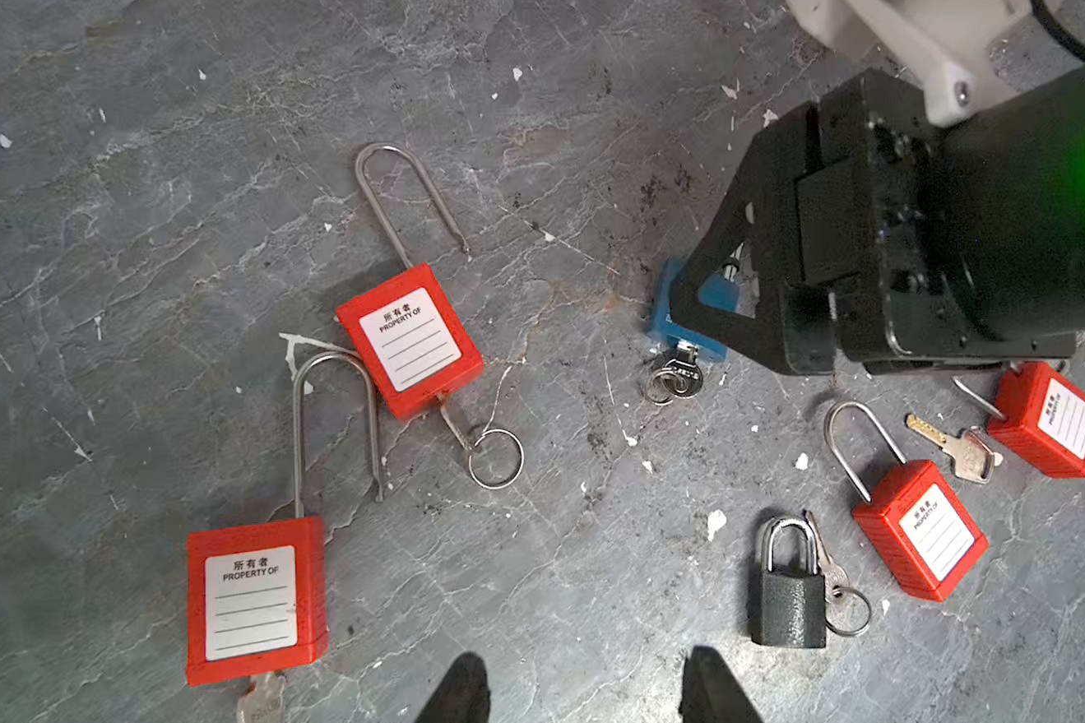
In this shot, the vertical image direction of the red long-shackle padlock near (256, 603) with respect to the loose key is down.
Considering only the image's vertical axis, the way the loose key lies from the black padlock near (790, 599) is up.
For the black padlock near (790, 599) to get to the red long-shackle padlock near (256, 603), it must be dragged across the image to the left.
